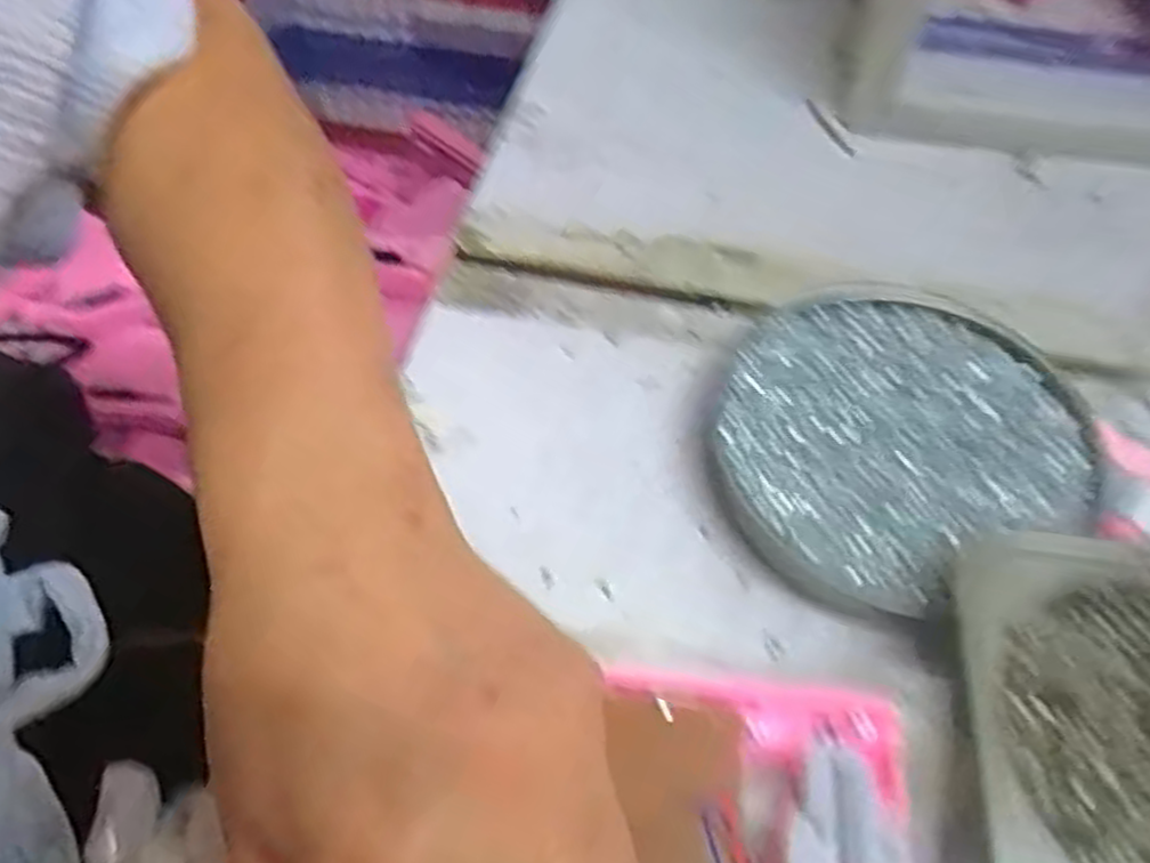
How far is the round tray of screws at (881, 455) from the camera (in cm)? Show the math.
Opposite edges: (709, 455), (1101, 455)
Real span ≈ 14.7 cm
Span in pixels = 1101 − 709 = 392 px
Focal length ≈ 860 px
Depth = focal length × real span ÷ span in pixels = 860 × 14.7 ÷ 392 = 32.2 cm
